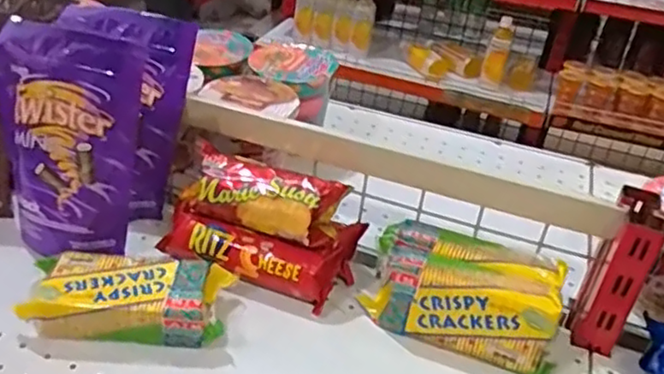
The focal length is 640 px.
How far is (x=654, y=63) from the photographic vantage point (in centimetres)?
190.7

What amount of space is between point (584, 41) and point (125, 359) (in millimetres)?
1756

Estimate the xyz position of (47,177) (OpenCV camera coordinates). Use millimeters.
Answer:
(-262, -9, 573)

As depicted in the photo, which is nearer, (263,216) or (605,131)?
(263,216)

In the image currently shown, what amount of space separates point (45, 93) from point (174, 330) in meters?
0.24

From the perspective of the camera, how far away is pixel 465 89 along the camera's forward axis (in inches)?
69.02

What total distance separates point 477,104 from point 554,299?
4.258 ft

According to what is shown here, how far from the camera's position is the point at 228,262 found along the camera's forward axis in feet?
1.92

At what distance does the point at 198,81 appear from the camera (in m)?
0.71

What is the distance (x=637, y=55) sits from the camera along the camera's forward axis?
191.2 cm

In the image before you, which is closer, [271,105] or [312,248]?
[312,248]

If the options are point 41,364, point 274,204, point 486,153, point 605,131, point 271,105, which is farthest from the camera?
point 605,131

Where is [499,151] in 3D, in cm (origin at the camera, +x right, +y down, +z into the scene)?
(21.8, -4.7, 84.5)

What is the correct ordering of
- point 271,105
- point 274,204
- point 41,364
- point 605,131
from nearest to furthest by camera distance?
point 41,364 < point 274,204 < point 271,105 < point 605,131

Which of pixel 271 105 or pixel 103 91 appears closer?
pixel 103 91

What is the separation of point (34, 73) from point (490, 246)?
1.439 feet

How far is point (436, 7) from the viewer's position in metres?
2.01

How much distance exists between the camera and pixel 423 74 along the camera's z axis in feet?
5.72

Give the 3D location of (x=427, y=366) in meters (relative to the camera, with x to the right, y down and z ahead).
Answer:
(0.080, 0.151, 0.544)

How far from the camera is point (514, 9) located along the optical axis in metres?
2.03

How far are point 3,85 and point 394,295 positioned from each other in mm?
405

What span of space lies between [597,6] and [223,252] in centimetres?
140.3

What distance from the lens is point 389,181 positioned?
23.99 inches
